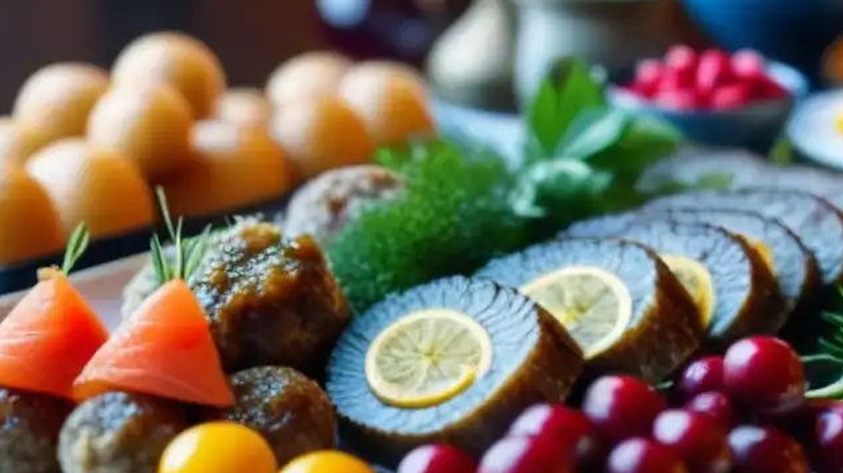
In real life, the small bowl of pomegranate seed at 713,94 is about 0.3 ft long.
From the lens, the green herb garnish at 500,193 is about 3.9 ft away.
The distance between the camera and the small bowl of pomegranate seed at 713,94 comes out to 4.5 ft.
